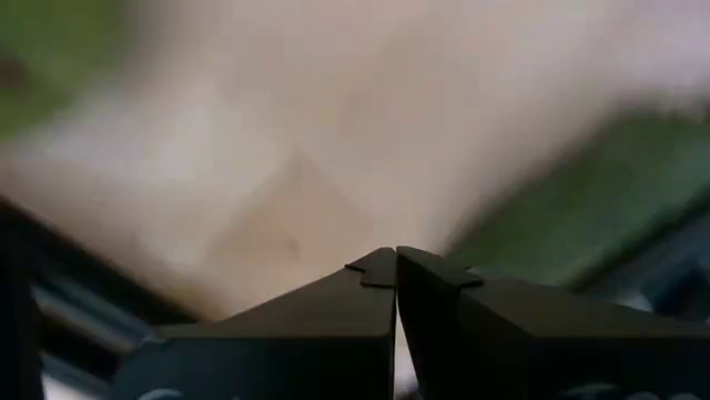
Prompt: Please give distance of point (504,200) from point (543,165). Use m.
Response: approx. 0.022m

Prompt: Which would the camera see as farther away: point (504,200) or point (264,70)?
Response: point (504,200)

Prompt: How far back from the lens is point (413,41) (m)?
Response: approx. 0.133m

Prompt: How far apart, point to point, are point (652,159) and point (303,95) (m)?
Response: approx. 0.151m

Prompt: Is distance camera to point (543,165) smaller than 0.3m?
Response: yes

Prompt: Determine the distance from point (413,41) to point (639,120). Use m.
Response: approx. 0.099m

